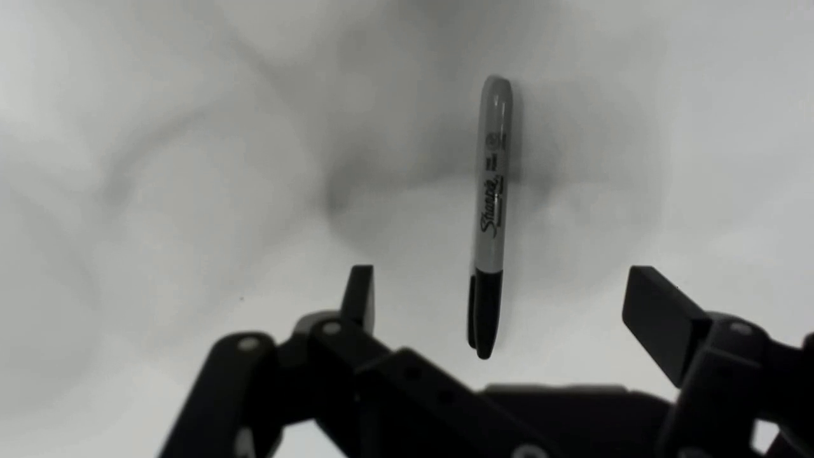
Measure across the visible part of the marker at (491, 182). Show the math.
Actual size ≈ 13.8 cm
Edge pixels: (481, 358), (498, 76)
Apparent size = sqrt((498 - 481)^2 + (358 - 76)^2) = 283 px
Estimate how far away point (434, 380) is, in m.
0.089
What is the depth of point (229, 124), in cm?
20.1
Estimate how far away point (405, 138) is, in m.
0.206
